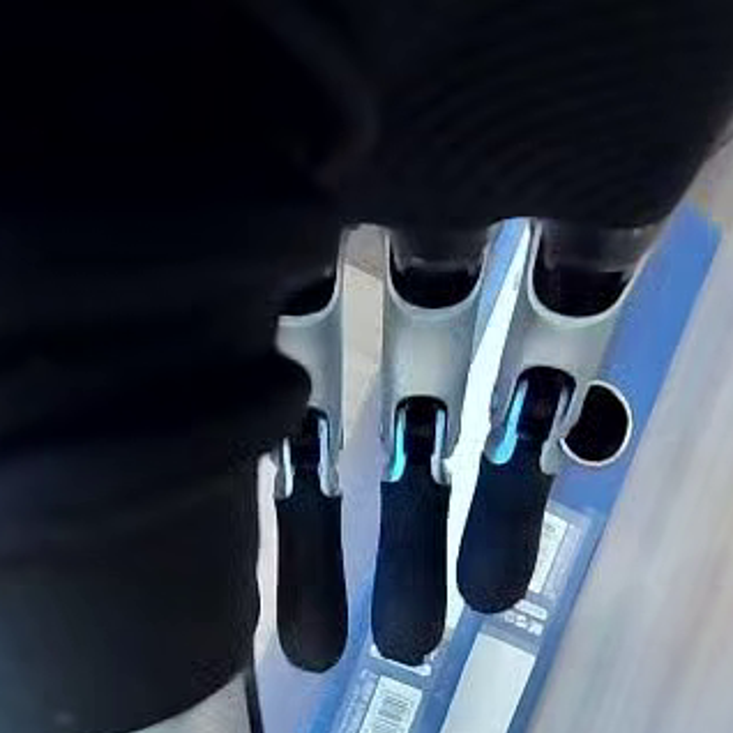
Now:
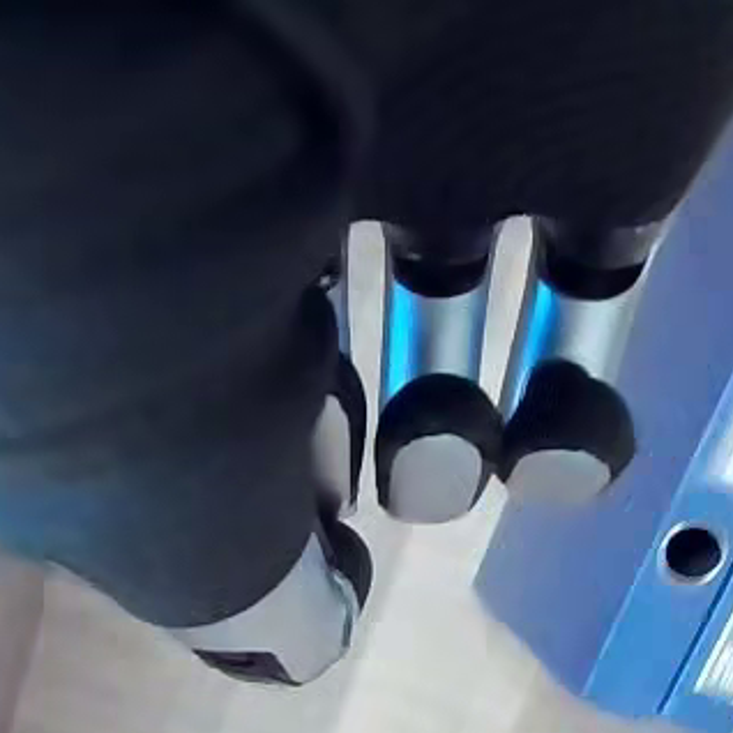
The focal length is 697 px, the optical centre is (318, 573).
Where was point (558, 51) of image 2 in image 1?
on the gripper
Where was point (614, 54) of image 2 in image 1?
on the gripper
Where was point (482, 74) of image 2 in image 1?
on the gripper
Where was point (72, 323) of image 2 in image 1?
on the gripper
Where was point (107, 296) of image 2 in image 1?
on the gripper
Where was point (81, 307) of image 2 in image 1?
on the gripper
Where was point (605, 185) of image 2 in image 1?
on the gripper
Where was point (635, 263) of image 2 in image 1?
on the gripper
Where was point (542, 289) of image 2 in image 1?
on the gripper
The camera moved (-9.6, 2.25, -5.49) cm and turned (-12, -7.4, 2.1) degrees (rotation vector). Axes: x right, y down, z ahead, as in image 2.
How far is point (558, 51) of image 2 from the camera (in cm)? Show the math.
In image 1: it moves with the camera, so can't triangulate
Depth by eye ~ 5.7 cm
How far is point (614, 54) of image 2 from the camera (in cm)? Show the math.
In image 1: it moves with the camera, so can't triangulate
Depth by eye ~ 5.8 cm
